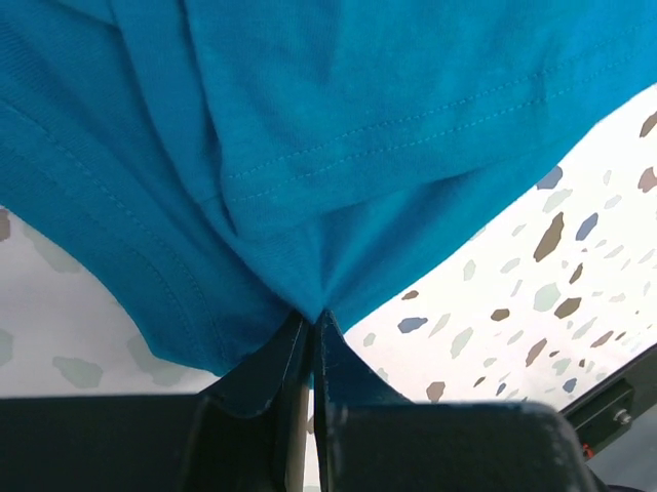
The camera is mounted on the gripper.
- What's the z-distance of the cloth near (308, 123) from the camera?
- 0.122 m.
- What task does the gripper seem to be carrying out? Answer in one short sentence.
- It seems to be gripping a blue piece of fabric, perhaps to fold or move it.
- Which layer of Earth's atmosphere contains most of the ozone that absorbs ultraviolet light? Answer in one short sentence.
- Most of that ozone is found in the stratosphere.
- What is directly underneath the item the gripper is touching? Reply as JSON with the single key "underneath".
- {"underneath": "a white surface with a speckled stone-chip pattern"}
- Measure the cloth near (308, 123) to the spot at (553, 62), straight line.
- 0.096 m.
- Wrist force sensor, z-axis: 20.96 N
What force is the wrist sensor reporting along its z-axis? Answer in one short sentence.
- The wrist sensor reports 20.96 N along its z-axis.
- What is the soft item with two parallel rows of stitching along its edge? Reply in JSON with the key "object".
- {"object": "a piece of fabric, such as a garment"}
